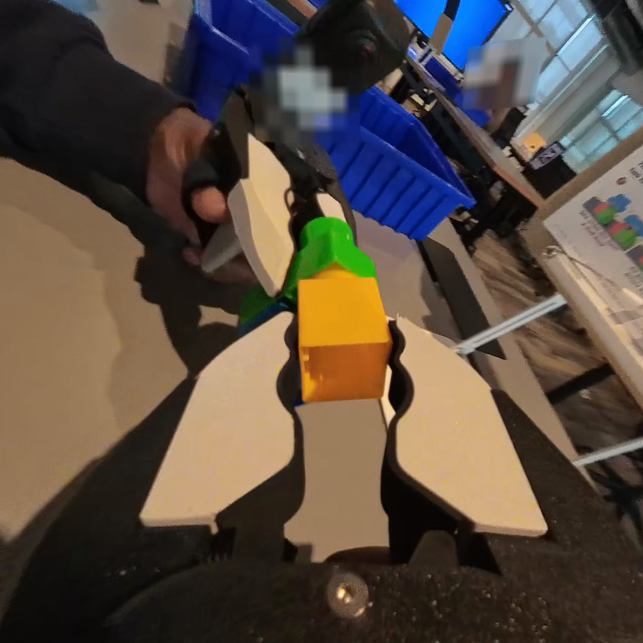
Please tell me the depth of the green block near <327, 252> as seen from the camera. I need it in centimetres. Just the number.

15.1

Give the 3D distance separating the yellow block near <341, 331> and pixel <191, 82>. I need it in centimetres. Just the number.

39.0

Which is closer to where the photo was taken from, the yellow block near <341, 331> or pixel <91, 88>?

yellow block near <341, 331>

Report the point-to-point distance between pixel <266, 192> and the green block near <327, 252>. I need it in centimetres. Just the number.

5.0

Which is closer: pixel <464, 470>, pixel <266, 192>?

pixel <464, 470>

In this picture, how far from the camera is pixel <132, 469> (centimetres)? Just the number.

7.1

